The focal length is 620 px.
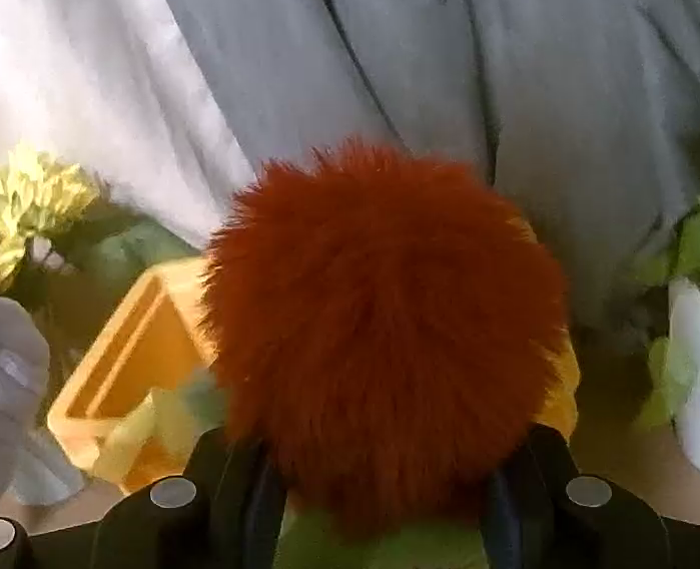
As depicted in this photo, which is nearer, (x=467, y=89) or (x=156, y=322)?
(x=467, y=89)

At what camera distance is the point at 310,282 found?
10.1 centimetres

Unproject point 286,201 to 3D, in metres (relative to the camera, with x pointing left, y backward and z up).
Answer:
(0.011, -0.111, 0.015)

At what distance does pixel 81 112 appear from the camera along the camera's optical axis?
418 millimetres

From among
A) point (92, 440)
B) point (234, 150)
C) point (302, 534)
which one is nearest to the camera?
point (302, 534)

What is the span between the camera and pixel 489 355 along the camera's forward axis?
0.312 ft

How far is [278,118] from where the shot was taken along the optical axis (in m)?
0.420

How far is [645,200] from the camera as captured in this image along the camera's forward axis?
1.286ft

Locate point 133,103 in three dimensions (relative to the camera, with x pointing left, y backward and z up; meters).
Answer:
(0.163, -0.427, 0.131)

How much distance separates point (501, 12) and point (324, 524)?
0.309 meters

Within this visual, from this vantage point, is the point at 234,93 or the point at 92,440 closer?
the point at 92,440

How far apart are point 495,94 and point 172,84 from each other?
0.832 feet

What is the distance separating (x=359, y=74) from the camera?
386mm

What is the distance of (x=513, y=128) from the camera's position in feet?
1.219

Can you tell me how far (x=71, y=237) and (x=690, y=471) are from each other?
1.573ft

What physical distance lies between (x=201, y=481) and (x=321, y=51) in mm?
326

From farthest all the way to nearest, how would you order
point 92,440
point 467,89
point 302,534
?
point 467,89 → point 92,440 → point 302,534

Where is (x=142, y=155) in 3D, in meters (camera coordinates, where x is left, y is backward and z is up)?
(0.157, -0.441, 0.094)

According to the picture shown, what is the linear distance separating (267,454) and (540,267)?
0.056 m

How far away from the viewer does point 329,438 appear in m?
0.097

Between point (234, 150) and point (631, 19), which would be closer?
point (631, 19)

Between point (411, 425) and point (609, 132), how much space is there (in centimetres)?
32.0

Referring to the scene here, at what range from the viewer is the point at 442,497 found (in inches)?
3.82
